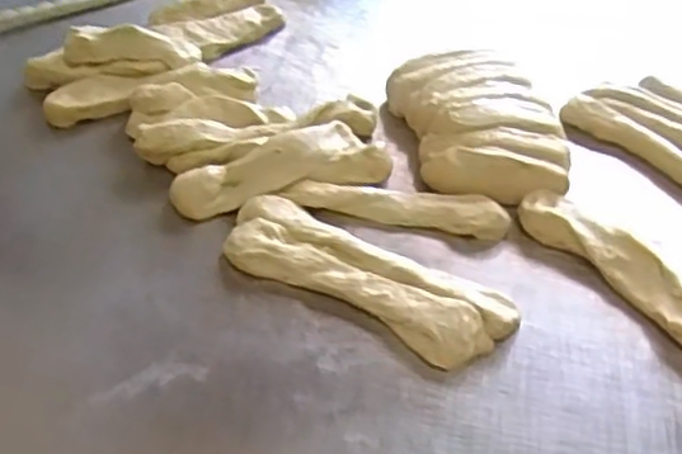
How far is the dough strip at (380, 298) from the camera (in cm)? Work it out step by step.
Endpoints: (225, 242), (489, 352)
True size ≈ 18.9 cm
Apparent size = √((489 − 225)² + (352 − 242)²) = 286 px
Focal length ≈ 810 px
Depth = focal length × true size / apparent size = 810 × 18.9 / 286 = 53.5 cm
